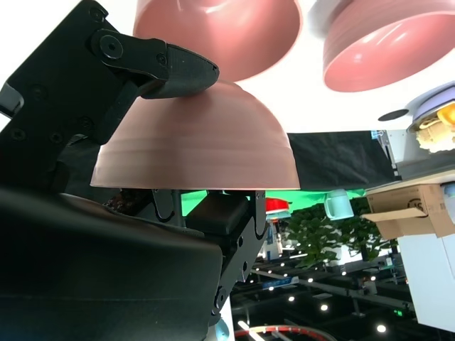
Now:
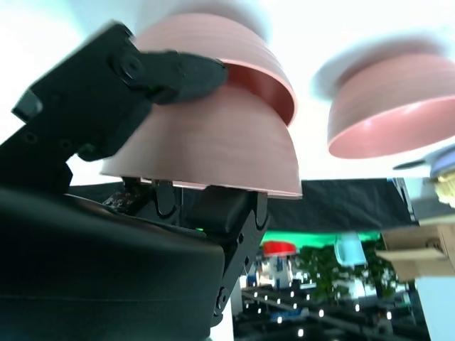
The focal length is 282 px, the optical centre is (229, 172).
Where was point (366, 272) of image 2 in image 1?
[352, 238]
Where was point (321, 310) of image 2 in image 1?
[310, 277]
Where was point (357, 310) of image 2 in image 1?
[343, 275]
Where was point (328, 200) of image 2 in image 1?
[318, 159]
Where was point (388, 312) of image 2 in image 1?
[372, 276]
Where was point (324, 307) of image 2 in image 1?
[313, 274]
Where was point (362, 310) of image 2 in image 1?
[349, 274]
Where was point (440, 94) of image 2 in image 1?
[423, 11]
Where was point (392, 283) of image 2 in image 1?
[376, 246]
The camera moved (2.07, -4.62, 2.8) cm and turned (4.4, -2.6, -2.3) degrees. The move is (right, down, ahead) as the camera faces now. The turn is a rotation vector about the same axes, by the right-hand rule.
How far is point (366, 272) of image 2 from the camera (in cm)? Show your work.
In image 1: (352, 238)
Lens distortion: small
Without the rotation = (352, 238) rotated by (-4.4, 2.6, 2.3) degrees = (367, 268)
Parallax in y = 268 - 272 = -4 px, too small to triangulate
Depth by eye ~ 376.8 cm
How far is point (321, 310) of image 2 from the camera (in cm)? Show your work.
In image 1: (310, 277)
Lens distortion: small
Without the rotation = (310, 277) rotated by (-4.4, 2.6, 2.3) degrees = (322, 308)
Parallax in y = 308 - 310 = -2 px, too small to triangulate
Depth by eye ~ 552.5 cm
